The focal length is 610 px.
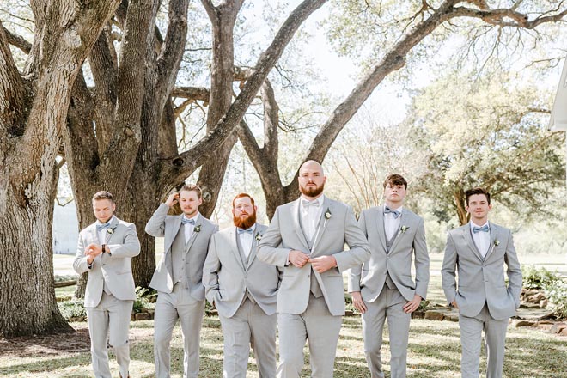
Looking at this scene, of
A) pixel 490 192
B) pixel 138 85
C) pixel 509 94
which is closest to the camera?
pixel 138 85

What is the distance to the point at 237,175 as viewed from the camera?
104 feet

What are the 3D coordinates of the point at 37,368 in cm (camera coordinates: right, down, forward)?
(-278, 202, 688)

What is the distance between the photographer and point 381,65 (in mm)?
13359

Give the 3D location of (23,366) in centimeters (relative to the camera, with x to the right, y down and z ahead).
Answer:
(-297, 203, 696)

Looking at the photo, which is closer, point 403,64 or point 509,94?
point 403,64

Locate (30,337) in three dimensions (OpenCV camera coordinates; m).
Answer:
(-3.46, 2.03, 8.33)

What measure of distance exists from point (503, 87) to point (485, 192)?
62.6 ft

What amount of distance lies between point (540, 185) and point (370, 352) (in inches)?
1122

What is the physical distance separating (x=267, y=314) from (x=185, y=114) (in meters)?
18.5

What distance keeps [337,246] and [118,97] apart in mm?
6800

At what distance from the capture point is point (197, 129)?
24688 millimetres

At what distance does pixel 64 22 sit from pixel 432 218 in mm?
39400

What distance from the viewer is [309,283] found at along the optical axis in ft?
15.1

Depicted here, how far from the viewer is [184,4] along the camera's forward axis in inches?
453

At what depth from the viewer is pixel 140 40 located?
10469mm

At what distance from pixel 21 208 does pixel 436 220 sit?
128ft

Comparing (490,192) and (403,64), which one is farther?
(490,192)

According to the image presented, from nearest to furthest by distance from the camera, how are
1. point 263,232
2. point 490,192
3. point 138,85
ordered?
point 263,232 → point 138,85 → point 490,192

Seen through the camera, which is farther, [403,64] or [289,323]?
[403,64]

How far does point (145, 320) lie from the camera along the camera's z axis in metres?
10.4

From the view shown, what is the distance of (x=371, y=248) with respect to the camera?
18.9 ft

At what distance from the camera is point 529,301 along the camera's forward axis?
504 inches
